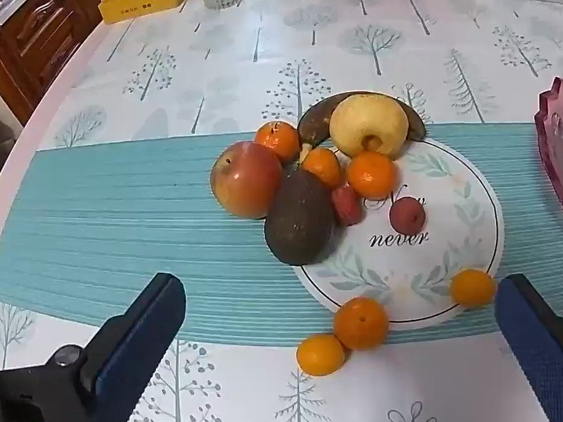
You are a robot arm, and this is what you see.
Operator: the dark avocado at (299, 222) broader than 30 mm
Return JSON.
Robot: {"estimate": true}
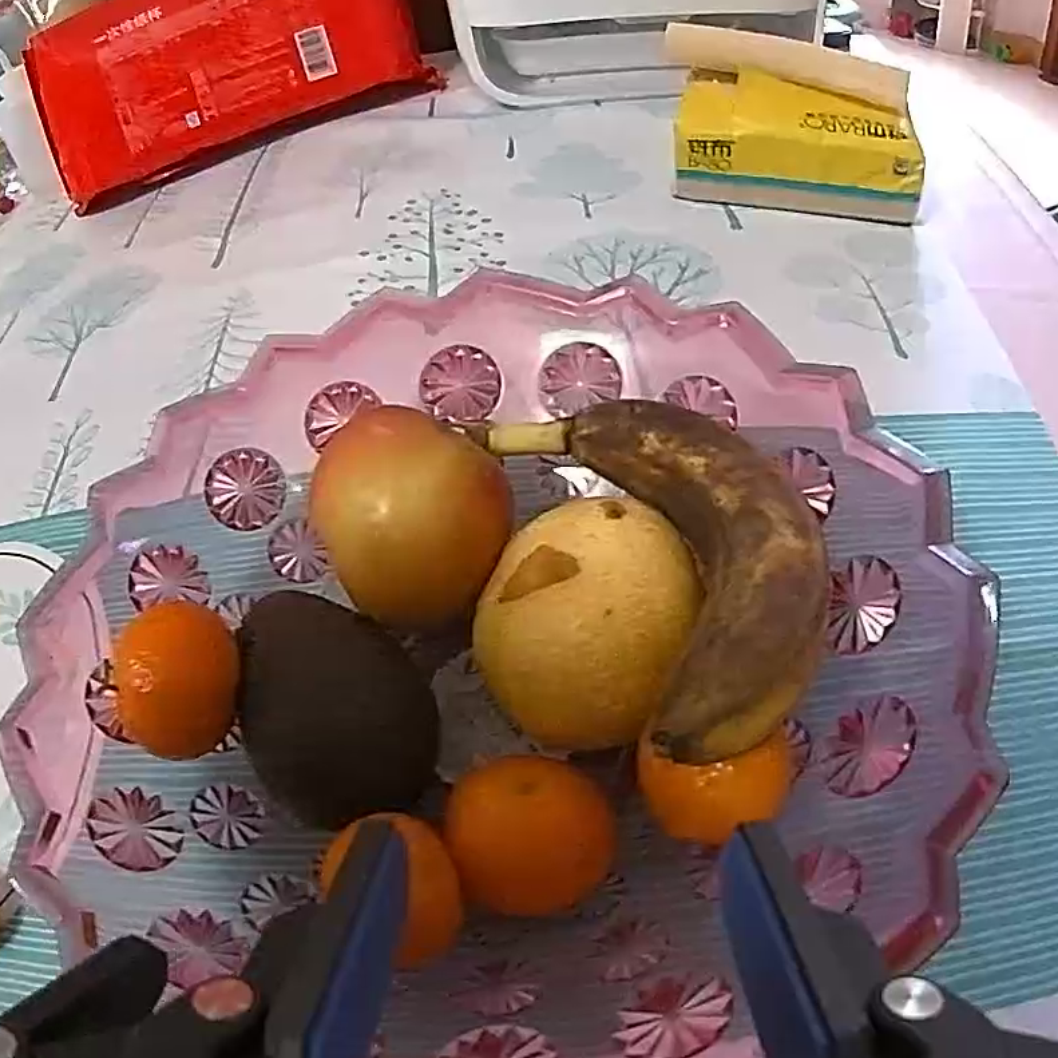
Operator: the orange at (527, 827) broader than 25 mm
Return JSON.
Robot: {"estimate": true}
